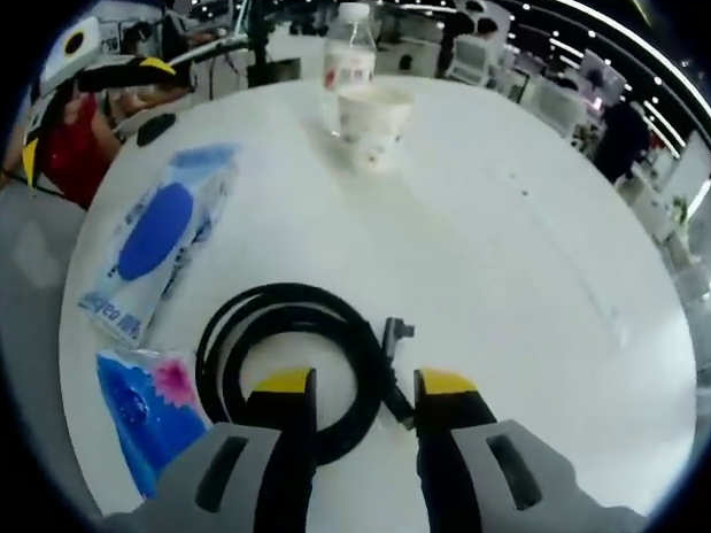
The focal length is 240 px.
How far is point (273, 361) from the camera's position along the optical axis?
131 mm

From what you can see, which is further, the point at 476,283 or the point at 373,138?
the point at 373,138

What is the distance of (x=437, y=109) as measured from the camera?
1.225ft

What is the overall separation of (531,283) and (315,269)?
0.596 feet

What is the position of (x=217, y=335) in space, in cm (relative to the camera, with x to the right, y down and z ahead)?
(-8.6, 4.3, 13.0)

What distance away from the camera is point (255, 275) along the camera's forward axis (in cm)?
16.1

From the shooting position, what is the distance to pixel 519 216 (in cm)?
22.0

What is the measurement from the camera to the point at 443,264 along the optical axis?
177mm

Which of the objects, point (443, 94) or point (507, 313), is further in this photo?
point (443, 94)

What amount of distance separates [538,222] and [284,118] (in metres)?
0.366

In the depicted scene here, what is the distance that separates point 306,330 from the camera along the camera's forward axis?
14.1 centimetres

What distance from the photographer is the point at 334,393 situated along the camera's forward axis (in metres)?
0.124

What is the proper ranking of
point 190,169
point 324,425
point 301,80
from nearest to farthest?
point 324,425 → point 190,169 → point 301,80

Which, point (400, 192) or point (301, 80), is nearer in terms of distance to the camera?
point (400, 192)

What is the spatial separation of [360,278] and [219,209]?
14.1cm

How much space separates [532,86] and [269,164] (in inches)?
138.74

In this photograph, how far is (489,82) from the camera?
1.761 m

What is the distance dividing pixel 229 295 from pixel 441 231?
0.172 metres

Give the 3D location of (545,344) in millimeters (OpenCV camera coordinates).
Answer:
(149, 62, 143)

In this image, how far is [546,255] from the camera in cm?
19.3

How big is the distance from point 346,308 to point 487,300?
10.6 cm

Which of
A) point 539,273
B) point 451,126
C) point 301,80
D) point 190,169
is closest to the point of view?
point 539,273

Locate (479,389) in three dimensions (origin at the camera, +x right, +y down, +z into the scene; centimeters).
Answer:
(7.8, 7.9, 12.6)
